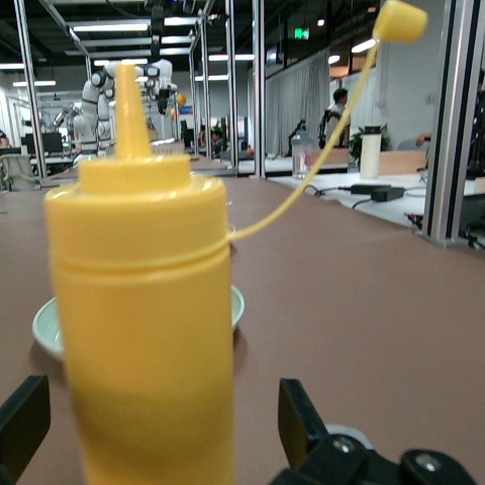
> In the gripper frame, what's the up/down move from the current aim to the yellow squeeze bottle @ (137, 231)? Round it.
Up 3 inches
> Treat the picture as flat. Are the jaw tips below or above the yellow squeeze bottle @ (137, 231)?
Below
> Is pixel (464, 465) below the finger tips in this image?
Yes
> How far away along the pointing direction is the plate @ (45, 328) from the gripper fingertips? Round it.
7 inches
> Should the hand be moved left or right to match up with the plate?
Left
